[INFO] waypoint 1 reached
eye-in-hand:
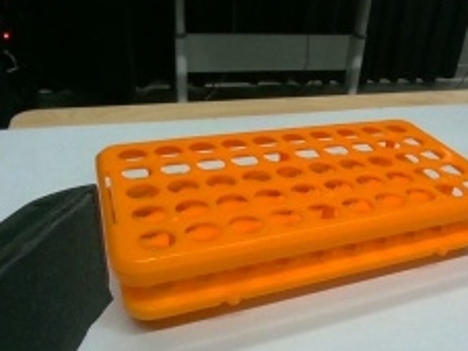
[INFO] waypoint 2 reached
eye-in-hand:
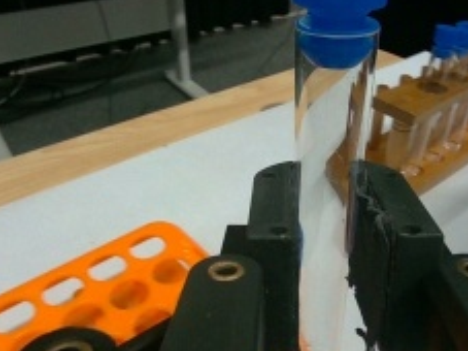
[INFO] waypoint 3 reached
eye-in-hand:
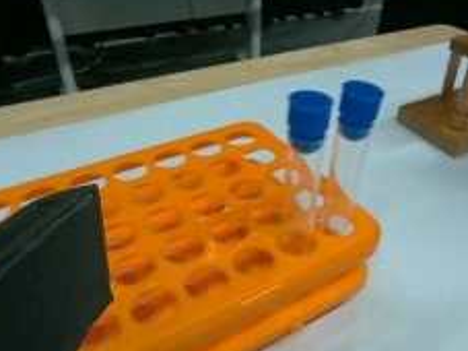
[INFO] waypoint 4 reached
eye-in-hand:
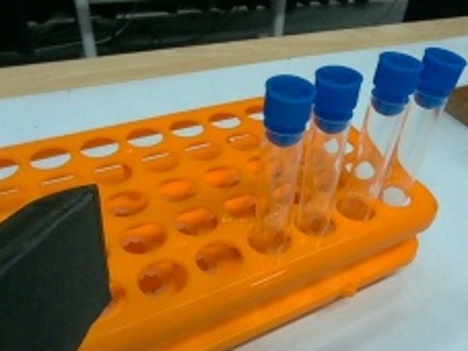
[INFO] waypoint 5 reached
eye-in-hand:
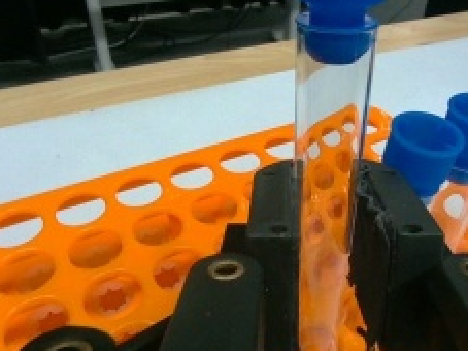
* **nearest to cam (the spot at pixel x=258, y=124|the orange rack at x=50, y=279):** the orange rack at x=50, y=279
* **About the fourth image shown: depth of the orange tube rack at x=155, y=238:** 7.3 inches
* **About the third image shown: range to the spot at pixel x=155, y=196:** 9.2 inches
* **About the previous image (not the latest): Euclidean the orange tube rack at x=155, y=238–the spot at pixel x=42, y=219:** 4.4 inches
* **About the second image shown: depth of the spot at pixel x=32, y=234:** 12.7 inches
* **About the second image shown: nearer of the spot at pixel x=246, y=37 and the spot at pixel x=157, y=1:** the spot at pixel x=157, y=1
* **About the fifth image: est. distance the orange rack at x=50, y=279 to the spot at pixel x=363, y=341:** 4.0 inches
